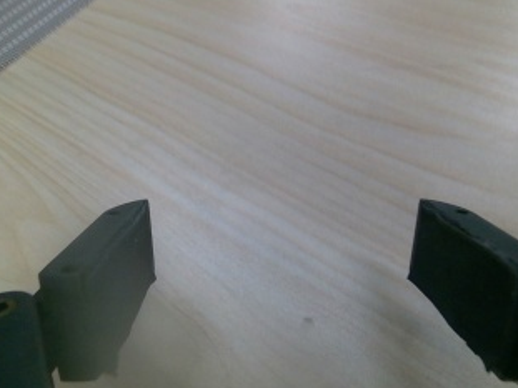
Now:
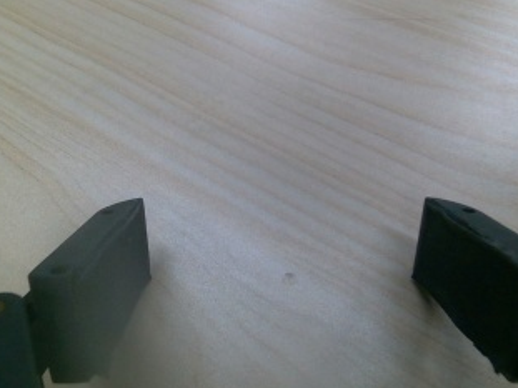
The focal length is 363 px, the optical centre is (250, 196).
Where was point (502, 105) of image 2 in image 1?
[514, 154]
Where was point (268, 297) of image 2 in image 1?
[289, 339]
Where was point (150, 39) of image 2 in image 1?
[187, 94]
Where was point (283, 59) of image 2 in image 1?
[306, 111]
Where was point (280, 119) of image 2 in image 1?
[302, 171]
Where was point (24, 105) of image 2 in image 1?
[81, 160]
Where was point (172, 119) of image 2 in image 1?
[206, 172]
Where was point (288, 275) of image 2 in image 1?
[307, 320]
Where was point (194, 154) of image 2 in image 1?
[225, 205]
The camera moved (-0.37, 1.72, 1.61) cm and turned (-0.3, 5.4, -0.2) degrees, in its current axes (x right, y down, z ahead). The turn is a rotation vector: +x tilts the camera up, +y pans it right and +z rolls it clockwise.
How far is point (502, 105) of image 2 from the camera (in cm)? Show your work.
Same point in image 1: (514, 154)
Lens distortion: small
Corrected for the turn = (514, 154) rotated by (0.3, -5.4, 0.2) degrees = (465, 155)
Parallax in y = 155 - 105 = 50 px
Pixels from centre = 155 - 196 = -41 px
Depth = (focal length · move down - pixels from centre · move ahead) / parallax = (363 · 1.72 - (-41) · 1.61) / 50 = (624.36 - (-66.01)) / 50 = 690.37 / 50 = 13.8 cm
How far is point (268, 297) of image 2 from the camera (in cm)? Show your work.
Same point in image 1: (289, 339)
Lens distortion: small
Corrected for the turn = (289, 339) rotated by (0.3, -5.4, 0.2) degrees = (254, 336)
Parallax in y = 336 - 297 = 39 px
Pixels from centre = 336 - 196 = 140 px
Depth = (focal length · move down - pixels from centre · move ahead) / parallax = (363 · 1.72 - 140 · 1.61) / 39 = (624.36 - 225.4) / 39 = 398.96 / 39 = 10.2 cm
